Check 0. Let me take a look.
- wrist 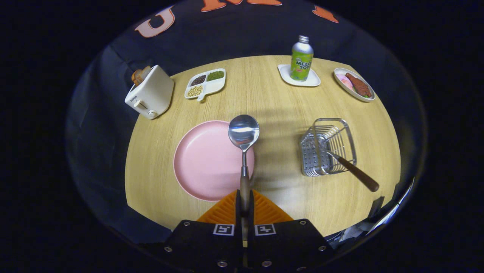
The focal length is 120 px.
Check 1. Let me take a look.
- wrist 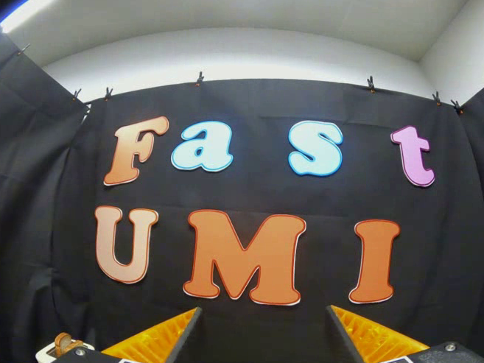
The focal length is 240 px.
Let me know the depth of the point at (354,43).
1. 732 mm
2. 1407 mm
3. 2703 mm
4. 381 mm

2

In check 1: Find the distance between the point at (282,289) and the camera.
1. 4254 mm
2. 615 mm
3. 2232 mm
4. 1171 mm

2

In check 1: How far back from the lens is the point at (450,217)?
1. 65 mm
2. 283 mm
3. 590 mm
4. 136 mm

3

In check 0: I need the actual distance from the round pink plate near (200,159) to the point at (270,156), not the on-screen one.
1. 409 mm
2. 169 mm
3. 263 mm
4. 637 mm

2

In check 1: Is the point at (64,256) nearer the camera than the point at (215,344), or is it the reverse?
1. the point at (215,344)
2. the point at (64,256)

1

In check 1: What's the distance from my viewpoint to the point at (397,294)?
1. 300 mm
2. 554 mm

2

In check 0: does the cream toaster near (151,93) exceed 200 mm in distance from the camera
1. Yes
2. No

1

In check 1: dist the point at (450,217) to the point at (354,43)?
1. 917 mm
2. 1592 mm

2

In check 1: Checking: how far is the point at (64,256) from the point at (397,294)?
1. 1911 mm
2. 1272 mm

2

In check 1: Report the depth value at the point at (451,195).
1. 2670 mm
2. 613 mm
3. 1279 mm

2

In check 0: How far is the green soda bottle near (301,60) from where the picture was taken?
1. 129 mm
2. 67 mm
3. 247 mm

3

